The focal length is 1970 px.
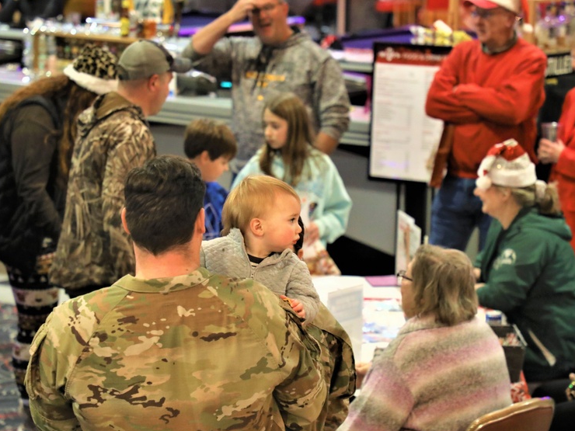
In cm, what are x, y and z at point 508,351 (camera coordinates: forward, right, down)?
(638, 71, 44)

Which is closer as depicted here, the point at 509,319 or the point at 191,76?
the point at 509,319

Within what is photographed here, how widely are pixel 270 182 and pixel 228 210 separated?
0.13 metres

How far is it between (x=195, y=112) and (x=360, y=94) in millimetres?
966

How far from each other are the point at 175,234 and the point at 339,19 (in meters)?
14.9

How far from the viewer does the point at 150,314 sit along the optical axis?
349 centimetres

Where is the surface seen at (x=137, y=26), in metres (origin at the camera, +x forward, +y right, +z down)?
(11.44, -0.87, -1.10)

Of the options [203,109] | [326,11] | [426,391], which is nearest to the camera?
[426,391]

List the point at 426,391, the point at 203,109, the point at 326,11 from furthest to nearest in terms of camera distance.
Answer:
the point at 326,11 > the point at 203,109 > the point at 426,391

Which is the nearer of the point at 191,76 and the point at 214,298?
the point at 214,298

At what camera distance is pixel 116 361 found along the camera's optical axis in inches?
137

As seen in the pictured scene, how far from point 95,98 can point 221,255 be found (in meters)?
3.10

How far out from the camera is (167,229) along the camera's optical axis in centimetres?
354

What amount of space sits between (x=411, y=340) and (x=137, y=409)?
1.99 meters

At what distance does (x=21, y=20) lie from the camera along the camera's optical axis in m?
14.0

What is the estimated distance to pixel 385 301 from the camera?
743 centimetres

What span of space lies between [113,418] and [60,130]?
154 inches

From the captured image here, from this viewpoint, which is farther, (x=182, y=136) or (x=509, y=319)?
(x=182, y=136)

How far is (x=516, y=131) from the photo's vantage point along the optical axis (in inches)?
351

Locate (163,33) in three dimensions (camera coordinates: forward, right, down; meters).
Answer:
(12.06, -0.76, -1.12)

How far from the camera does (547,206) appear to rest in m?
7.43

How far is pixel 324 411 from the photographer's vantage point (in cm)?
411

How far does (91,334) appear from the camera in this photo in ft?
11.4
